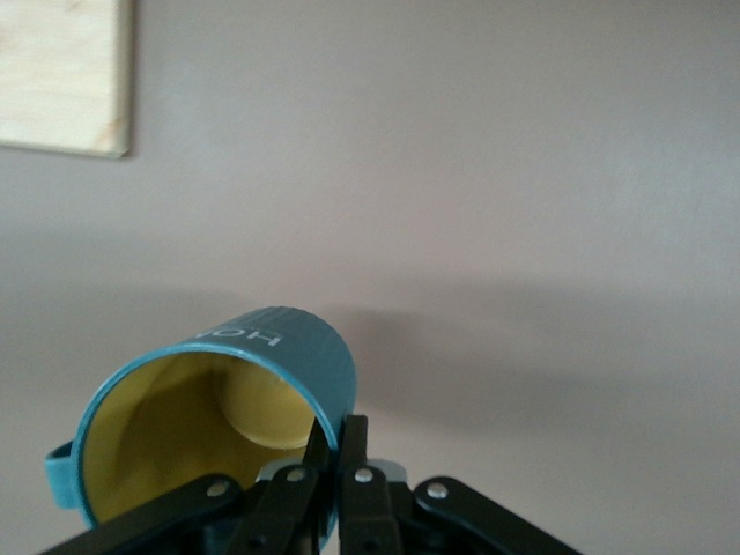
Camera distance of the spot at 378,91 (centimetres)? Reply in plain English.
That's 31.1 centimetres.
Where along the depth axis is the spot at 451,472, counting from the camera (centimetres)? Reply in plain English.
Somewhere near 35.7 centimetres.
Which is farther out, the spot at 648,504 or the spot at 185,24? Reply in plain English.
Looks like the spot at 648,504.
